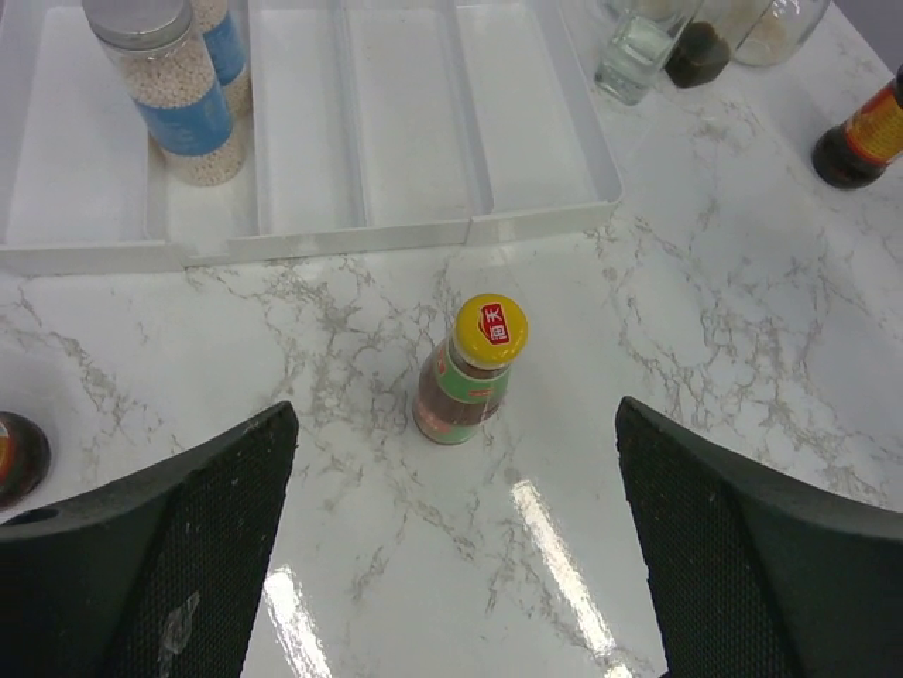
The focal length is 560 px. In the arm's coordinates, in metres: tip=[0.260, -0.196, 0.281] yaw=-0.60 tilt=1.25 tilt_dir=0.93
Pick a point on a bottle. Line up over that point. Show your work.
Bottle: pixel (23, 441)
Spot straight below the gripper: (410, 500)
Gap right in the picture ≈ -0.249 m
Gap up in the picture ≈ 0.029 m
Picture right, in the arm's axes = (cos(yaw), sin(yaw)) = (cos(-0.60), sin(-0.60)) = (0.825, -0.565)
Picture up, in the arm's axes = (-sin(yaw), cos(yaw)) = (0.565, 0.825)
Move = gap right × picture right + gap up × picture up = -0.249 × (0.825, -0.565) + 0.029 × (0.565, 0.825) = (-0.189, 0.165) m
Target = tip + move = (0.260, -0.196) + (-0.189, 0.165) = (0.071, -0.031) m
Distance to move = √((-0.189)² + 0.165²) = 0.251 m
Lined up already (within 0.02 m)? 0.251 ≥ 0.02, so no
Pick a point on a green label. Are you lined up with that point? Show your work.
Green label: pixel (466, 389)
Spot straight below the gripper: (410, 500)
Gap right in the picture ≈ 0.020 m
Gap up in the picture ≈ 0.042 m
Picture right, in the arm's axes = (cos(yaw), sin(yaw)) = (cos(-0.60), sin(-0.60)) = (0.825, -0.565)
Picture up, in the arm's axes = (-sin(yaw), cos(yaw)) = (0.565, 0.825)
Move = gap right × picture right + gap up × picture up = 0.020 × (0.825, -0.565) + 0.042 × (0.565, 0.825) = (0.040, 0.023) m
Target = tip + move = (0.260, -0.196) + (0.040, 0.023) = (0.300, -0.173) m
Distance to move = √(0.040² + 0.023²) = 0.046 m
Lined up (within 0.02 m)? 0.046 ≥ 0.02, so no
